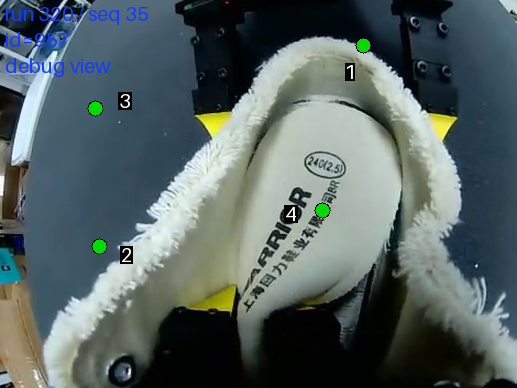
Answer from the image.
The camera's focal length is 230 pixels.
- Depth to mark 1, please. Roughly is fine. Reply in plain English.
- The depth is 11 centimeters.
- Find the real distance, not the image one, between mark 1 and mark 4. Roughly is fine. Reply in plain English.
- It's about 11 centimeters.
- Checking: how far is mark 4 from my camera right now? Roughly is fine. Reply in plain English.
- It's roughly 8 centimeters from the lens.
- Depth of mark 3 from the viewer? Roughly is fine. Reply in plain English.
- 18 centimeters from the camera.
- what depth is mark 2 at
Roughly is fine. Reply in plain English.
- Looks like 15 centimeters.
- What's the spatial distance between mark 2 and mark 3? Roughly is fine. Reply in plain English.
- Roughly 14 centimeters in a straight line.
